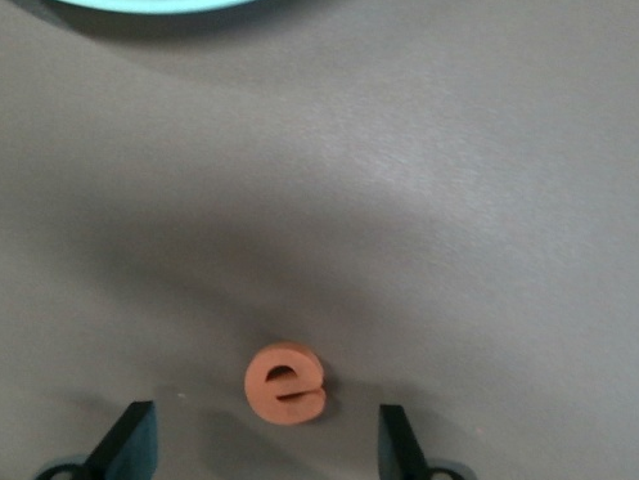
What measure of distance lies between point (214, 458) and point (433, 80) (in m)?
0.146

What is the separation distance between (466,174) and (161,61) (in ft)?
0.345

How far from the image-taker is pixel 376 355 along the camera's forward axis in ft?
0.543

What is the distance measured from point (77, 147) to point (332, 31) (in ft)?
0.302

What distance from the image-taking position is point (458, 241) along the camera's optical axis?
162 millimetres

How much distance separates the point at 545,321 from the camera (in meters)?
0.163

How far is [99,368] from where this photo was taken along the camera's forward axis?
16.8 centimetres

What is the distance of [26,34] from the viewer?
0.161 m

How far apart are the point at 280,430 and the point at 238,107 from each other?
0.109 metres

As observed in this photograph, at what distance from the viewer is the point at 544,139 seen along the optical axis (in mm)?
159

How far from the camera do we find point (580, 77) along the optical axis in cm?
15.7

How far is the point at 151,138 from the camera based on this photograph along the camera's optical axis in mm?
162

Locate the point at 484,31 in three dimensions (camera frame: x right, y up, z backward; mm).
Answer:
(51, 65, -157)

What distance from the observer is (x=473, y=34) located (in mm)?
158

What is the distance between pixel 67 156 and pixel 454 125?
12.8 cm

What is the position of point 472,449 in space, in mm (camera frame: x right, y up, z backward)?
(51, -70, -167)

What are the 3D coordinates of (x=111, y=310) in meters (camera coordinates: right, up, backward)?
(-0.071, -0.024, -0.167)

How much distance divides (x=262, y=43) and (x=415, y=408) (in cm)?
13.0
